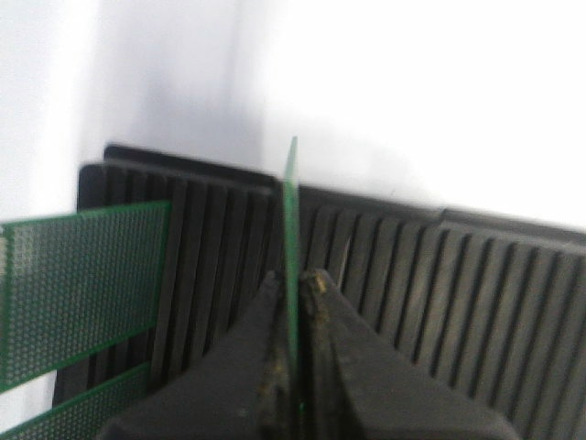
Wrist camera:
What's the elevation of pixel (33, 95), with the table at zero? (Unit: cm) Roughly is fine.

0 cm

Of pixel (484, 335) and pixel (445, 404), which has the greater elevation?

pixel (445, 404)

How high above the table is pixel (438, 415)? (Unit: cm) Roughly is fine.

18 cm

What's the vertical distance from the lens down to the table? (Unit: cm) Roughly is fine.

23 cm

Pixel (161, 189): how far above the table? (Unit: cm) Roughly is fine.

4 cm

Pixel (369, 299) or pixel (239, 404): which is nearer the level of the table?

pixel (369, 299)

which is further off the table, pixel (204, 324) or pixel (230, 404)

pixel (230, 404)

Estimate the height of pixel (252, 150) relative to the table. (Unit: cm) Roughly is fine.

0 cm

